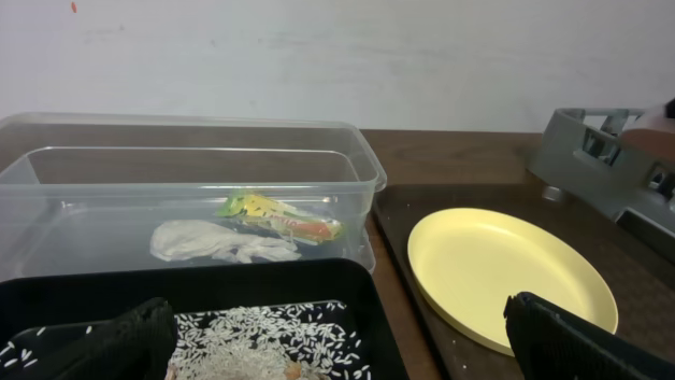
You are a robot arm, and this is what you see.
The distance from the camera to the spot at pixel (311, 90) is 57.6 cm.
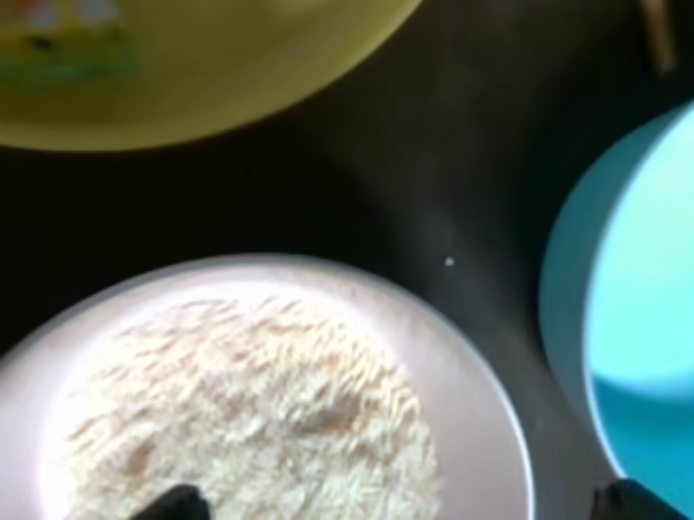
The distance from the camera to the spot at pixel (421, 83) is 17.5 cm.
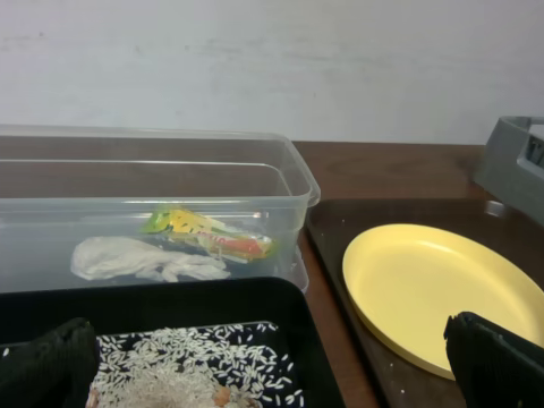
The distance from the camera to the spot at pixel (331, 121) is 62.9 cm.
